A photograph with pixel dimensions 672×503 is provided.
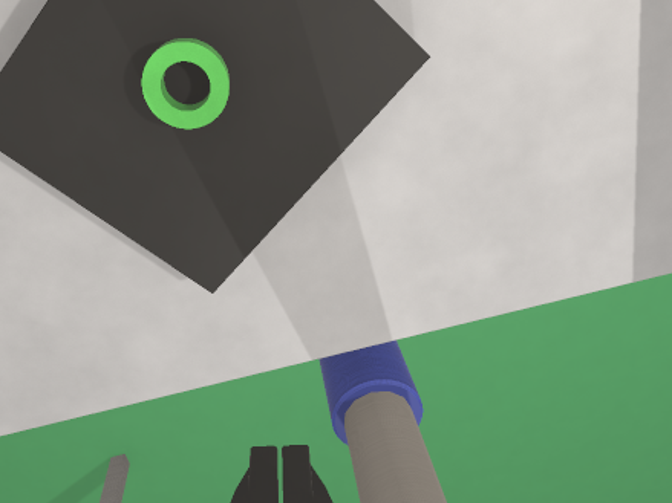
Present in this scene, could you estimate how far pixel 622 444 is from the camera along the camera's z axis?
6.606 feet

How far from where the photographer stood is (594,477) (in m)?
2.071

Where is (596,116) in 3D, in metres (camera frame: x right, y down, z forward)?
(0.209, -0.109, 0.491)

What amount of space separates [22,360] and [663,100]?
0.589 meters

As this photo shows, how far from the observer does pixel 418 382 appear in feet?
5.820

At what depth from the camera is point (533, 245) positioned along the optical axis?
0.538 m

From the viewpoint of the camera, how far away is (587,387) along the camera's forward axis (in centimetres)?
187.7

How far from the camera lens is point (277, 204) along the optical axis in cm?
44.0

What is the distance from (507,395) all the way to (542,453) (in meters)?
0.297

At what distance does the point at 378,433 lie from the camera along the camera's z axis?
516 millimetres

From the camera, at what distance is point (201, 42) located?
14.79 inches

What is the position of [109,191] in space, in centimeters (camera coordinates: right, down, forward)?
(-16.5, -4.3, 41.6)

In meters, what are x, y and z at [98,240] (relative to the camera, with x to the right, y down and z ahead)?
(-0.196, -0.009, 0.474)

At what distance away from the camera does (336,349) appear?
22.00 inches
